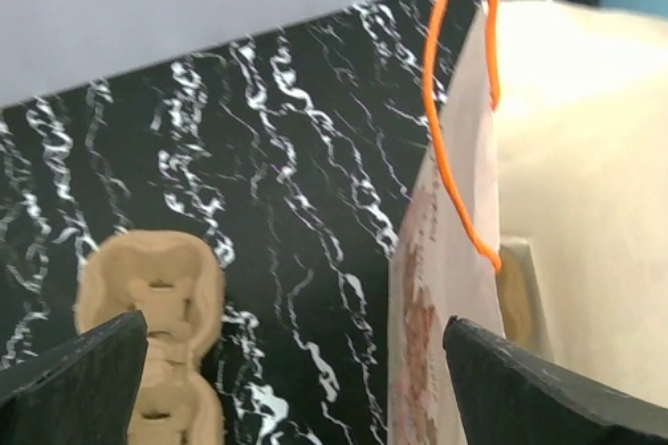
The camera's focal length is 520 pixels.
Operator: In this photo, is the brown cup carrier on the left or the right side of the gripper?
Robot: Left.
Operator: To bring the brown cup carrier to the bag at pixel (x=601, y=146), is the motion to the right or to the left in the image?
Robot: Right.
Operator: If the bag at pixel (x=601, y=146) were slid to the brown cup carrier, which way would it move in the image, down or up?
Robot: Down.
